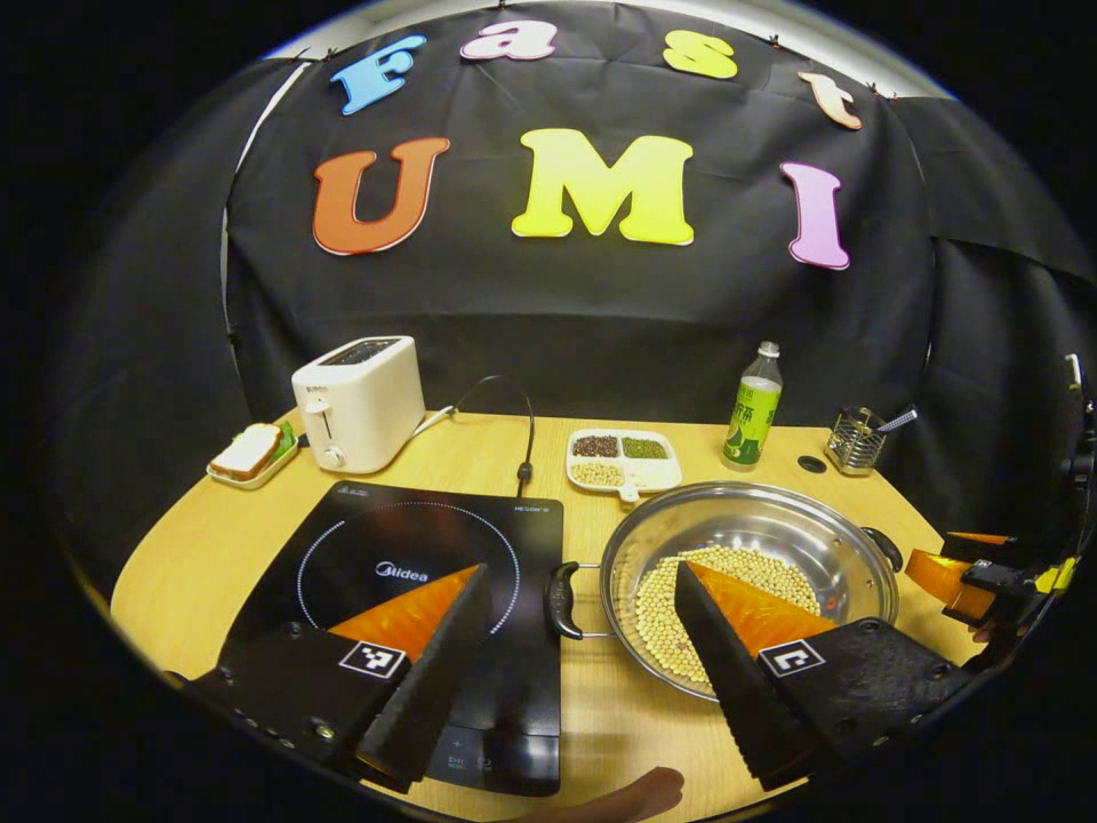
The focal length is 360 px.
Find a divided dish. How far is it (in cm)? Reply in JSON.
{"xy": [623, 455], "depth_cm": 50.1}
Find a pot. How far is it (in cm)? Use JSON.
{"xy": [750, 572], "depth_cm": 29.6}
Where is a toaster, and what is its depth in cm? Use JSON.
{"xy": [357, 401], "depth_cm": 38.2}
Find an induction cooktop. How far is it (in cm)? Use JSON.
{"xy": [401, 561], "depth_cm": 24.9}
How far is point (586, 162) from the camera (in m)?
0.54
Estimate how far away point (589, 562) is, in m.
0.33
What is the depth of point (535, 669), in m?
0.18
